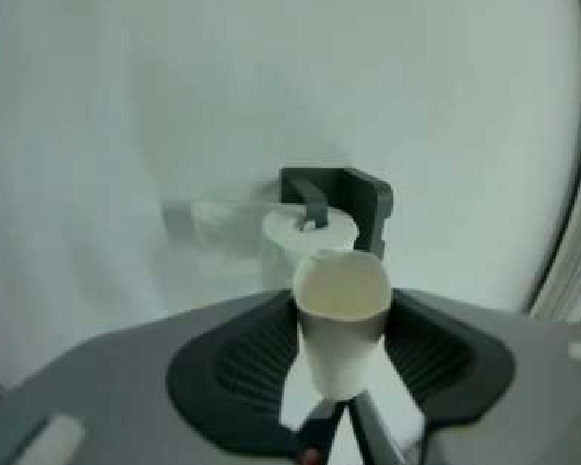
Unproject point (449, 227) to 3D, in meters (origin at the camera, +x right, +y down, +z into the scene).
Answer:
(0.259, 0.002, 0.312)

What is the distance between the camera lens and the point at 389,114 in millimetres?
233

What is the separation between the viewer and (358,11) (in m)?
0.169

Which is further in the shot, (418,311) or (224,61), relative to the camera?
(224,61)

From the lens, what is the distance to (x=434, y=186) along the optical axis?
0.278m

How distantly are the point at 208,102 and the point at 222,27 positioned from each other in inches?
3.29

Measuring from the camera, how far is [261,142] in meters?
0.233

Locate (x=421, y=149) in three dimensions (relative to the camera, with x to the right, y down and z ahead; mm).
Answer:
(179, -110, 255)

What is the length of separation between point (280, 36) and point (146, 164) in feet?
0.662

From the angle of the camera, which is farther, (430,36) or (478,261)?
(478,261)

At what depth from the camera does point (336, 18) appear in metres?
0.175

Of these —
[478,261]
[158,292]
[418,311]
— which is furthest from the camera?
[478,261]

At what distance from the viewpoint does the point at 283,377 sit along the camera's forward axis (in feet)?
0.321

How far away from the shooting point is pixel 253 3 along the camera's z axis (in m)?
0.161

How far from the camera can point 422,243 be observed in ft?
1.035

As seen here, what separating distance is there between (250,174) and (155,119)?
0.393 feet

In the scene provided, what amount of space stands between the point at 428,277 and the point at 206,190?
37.3 centimetres
